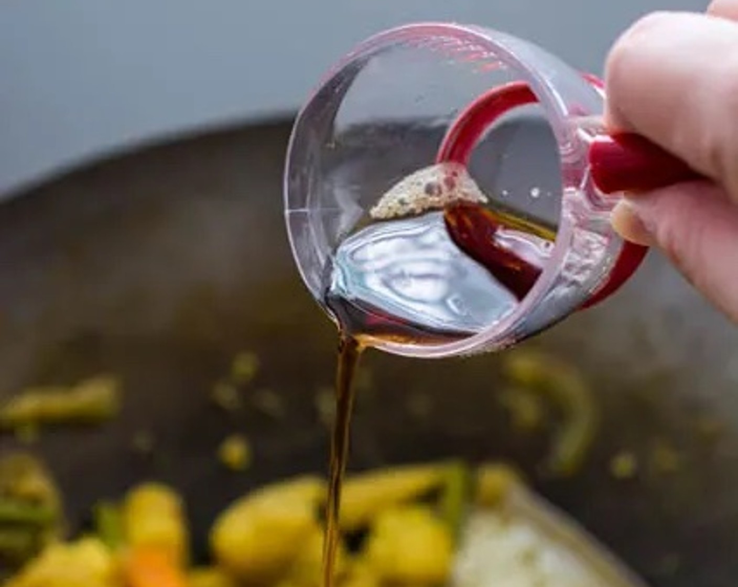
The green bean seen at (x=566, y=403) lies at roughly 55.9 centimetres from the camera.
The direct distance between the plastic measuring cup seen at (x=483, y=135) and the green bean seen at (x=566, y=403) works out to 18.4 centimetres.
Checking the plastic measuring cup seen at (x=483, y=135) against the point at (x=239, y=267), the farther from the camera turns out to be the point at (x=239, y=267).
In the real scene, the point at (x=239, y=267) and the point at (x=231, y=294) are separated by 0.6 centimetres, point to point.
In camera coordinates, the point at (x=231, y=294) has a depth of 56.2 centimetres.
